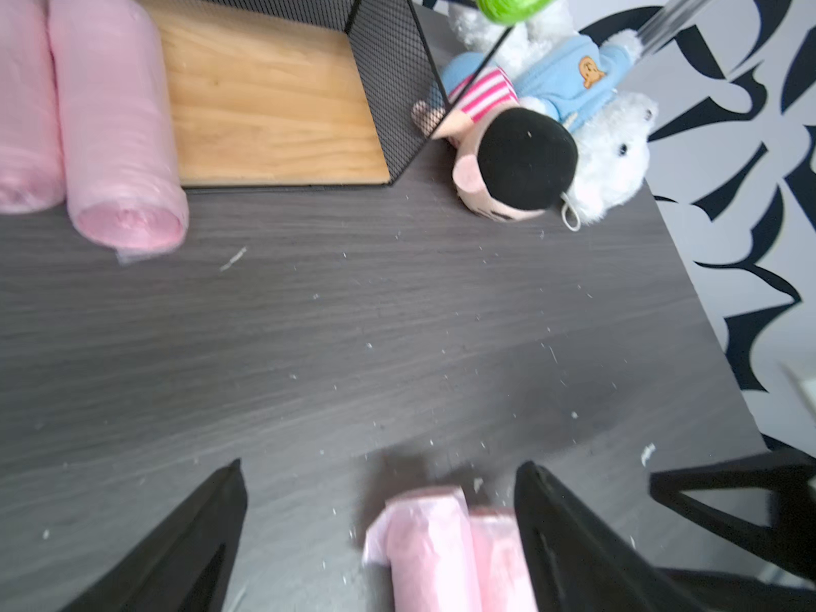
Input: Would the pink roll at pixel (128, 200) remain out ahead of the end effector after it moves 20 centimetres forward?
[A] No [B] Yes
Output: A
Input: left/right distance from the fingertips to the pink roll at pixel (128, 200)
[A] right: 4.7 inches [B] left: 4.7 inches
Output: B
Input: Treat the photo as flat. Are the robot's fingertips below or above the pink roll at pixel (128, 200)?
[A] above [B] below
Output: B
